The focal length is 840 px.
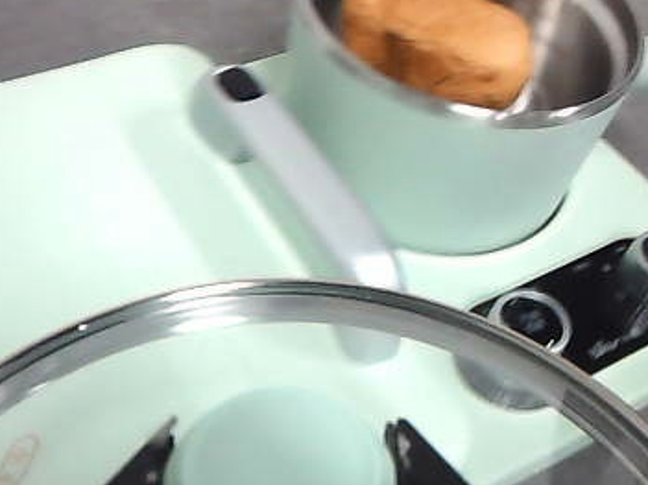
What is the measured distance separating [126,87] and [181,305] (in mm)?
234

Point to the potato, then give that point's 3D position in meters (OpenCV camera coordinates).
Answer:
(434,32), at (0.050, -0.095, 0.383)

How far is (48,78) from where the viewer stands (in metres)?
0.393

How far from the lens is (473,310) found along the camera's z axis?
0.371 m

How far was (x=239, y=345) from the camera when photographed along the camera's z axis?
0.192 meters

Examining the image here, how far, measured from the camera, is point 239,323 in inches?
7.54

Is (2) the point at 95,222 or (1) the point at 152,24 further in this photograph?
(1) the point at 152,24

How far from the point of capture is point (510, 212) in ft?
1.255

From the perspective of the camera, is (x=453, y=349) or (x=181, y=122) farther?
(x=181, y=122)

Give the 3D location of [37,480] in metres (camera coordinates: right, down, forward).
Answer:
(-0.056, 0.047, 0.161)

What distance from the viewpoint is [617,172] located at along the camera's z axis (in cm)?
45.2

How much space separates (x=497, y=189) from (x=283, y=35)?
0.265 m

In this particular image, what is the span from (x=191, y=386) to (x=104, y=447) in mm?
24

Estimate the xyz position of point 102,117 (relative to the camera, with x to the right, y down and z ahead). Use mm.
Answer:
(-101, -58, 380)

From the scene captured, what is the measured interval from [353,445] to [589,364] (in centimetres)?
28.1

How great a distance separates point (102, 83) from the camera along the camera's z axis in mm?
396

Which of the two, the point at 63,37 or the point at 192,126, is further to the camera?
the point at 63,37

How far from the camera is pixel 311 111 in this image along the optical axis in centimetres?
37.3
